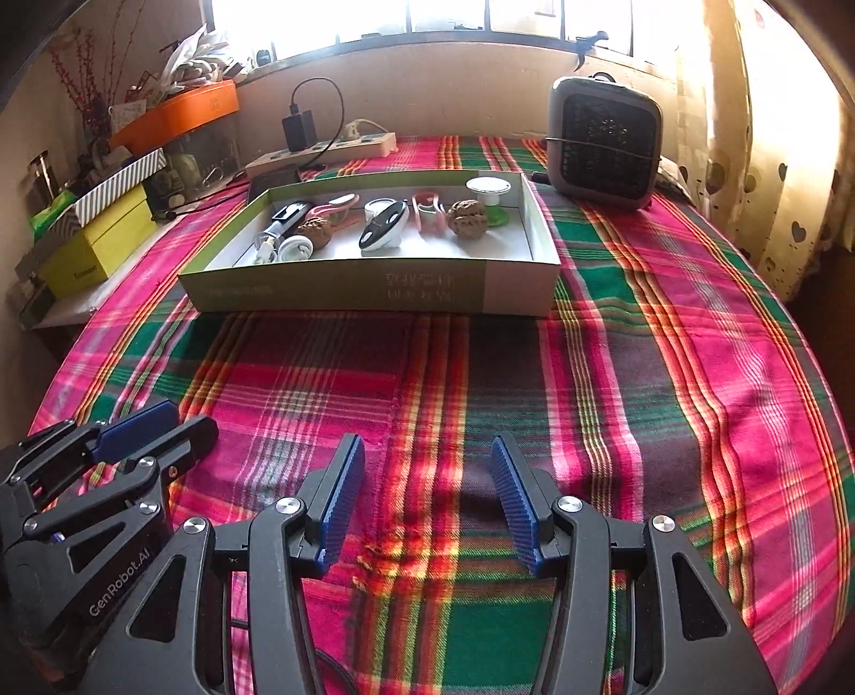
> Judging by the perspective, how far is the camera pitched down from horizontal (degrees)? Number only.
48
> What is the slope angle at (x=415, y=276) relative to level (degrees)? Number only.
89
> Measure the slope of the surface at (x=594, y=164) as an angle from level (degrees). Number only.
86
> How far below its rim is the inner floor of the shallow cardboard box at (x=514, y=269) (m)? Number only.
0.034
